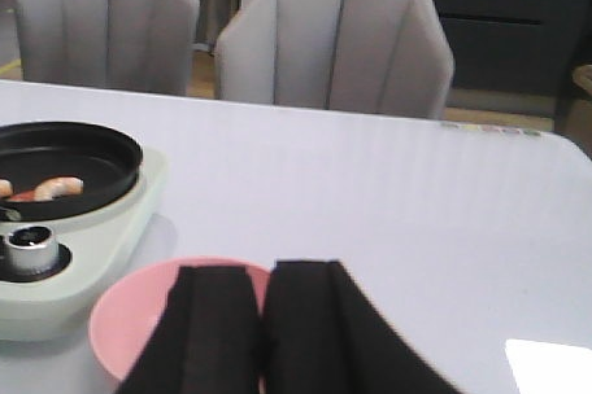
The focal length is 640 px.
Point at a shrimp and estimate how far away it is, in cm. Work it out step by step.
Pixel: (57, 187)
Edges: (34, 193), (82, 182)
Size in the image = √((82 − 34)² + (193 − 182)²) = 49 px
True size ≈ 3.7 cm
Distance = focal length × true size / size in the image = 640 × 3.7 / 49 = 48.3 cm
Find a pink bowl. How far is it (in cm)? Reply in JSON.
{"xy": [126, 312], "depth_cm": 38.9}
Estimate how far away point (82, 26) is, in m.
1.808
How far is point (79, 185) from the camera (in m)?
0.514
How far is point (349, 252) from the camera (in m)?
0.573
